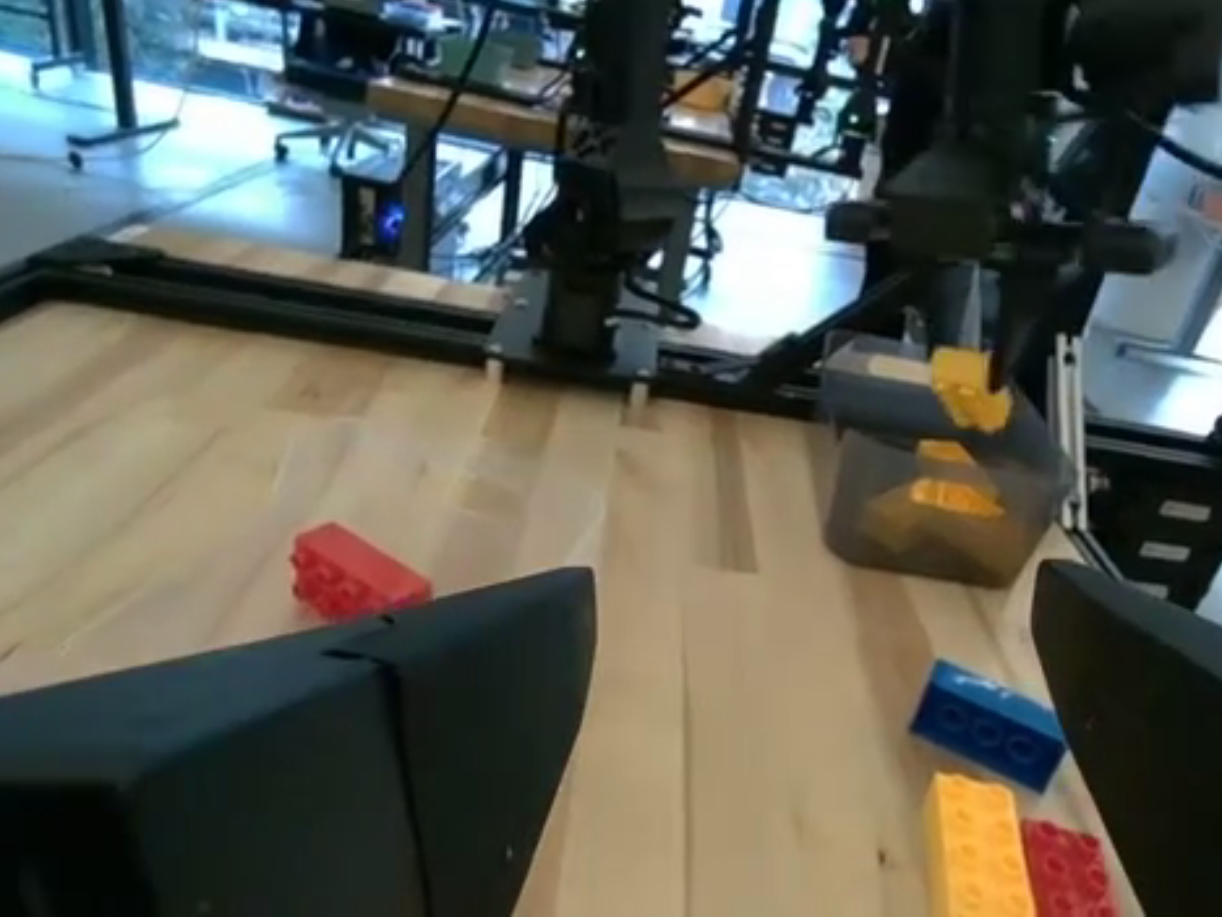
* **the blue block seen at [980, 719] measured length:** 2.5 in
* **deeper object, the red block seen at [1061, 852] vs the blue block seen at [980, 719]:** the blue block
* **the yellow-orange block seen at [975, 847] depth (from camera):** 12.3 in
